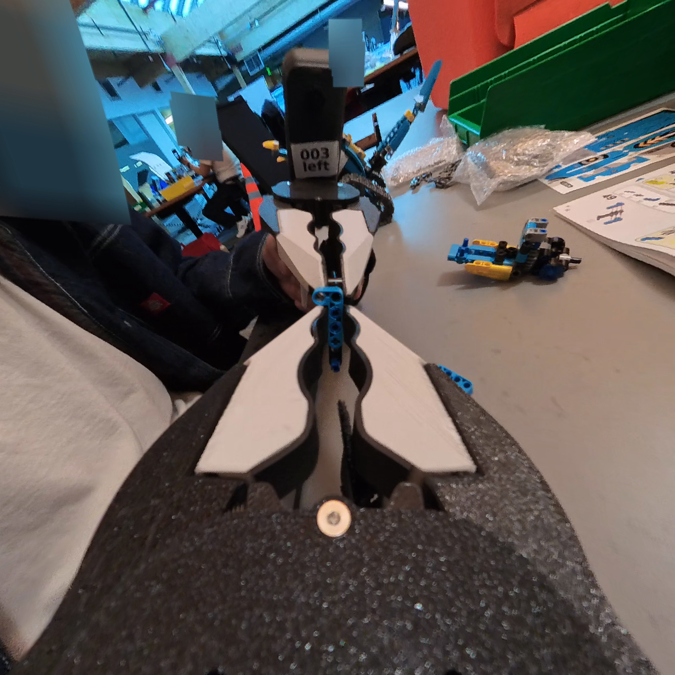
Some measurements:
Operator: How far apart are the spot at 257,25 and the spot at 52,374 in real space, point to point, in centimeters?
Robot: around 710.6 cm
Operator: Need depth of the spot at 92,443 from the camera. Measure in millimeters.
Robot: around 244 mm
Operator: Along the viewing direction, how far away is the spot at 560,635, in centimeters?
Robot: around 3.9 cm
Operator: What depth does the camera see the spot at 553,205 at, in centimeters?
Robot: around 31.5 cm
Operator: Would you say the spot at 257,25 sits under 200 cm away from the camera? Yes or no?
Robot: no
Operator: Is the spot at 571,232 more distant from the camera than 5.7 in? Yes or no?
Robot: yes
